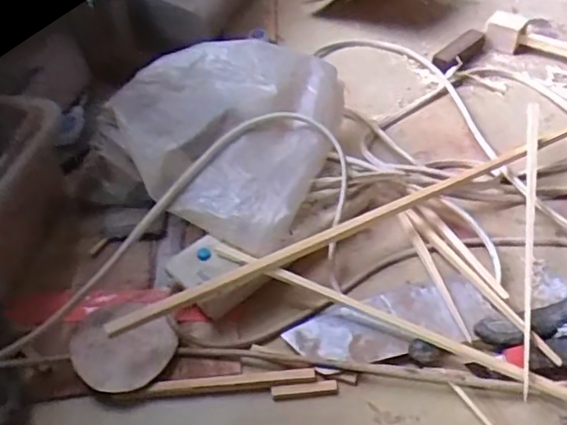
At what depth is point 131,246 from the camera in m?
0.61

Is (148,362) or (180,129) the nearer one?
(148,362)

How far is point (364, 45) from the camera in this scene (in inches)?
34.24

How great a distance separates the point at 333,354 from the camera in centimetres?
50.3

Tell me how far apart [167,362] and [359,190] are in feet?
0.86

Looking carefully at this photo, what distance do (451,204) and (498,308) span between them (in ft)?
0.42

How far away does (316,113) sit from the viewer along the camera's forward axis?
0.64m

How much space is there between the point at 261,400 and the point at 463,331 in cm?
18.9

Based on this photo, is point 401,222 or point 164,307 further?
point 401,222

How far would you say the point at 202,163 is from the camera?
1.984 feet

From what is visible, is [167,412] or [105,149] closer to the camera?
[167,412]

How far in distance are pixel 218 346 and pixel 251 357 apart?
33 millimetres

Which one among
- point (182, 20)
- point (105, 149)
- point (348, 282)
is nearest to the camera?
point (348, 282)

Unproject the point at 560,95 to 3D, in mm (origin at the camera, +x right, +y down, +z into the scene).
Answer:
(366, -155, 758)

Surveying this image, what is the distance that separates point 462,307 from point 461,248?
77mm

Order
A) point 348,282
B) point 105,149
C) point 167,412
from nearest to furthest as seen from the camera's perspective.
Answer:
point 167,412
point 348,282
point 105,149

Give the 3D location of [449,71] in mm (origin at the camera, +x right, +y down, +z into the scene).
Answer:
(224, -191, 776)

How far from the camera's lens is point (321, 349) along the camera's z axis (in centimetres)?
50.8

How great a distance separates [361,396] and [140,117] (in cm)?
36.9

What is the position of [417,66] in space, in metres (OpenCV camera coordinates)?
(0.191, -0.209, 0.821)

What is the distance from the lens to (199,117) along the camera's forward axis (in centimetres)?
61.5

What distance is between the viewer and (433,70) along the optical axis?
2.643 ft

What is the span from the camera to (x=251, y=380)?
496 millimetres
